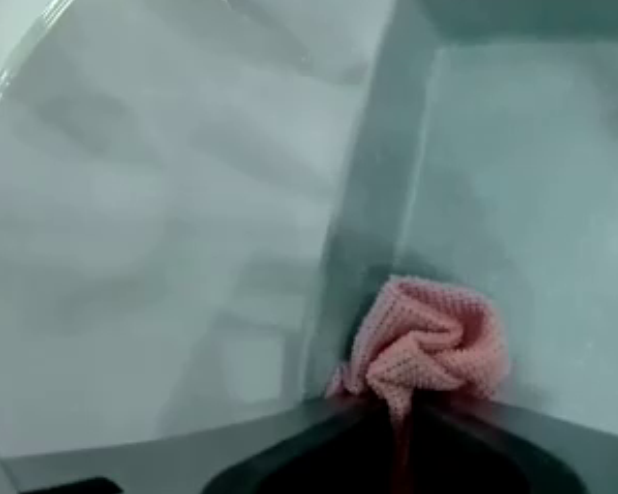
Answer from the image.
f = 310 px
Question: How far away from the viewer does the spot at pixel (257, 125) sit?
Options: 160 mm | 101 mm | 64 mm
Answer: 160 mm

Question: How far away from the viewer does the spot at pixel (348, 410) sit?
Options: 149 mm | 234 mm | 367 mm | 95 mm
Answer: 95 mm

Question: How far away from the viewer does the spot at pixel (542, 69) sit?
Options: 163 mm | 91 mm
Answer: 91 mm

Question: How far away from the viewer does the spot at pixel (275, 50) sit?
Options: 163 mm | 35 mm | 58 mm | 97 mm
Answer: 163 mm

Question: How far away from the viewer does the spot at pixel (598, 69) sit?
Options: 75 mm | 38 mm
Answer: 75 mm

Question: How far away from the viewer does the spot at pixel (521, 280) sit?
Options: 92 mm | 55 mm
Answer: 92 mm

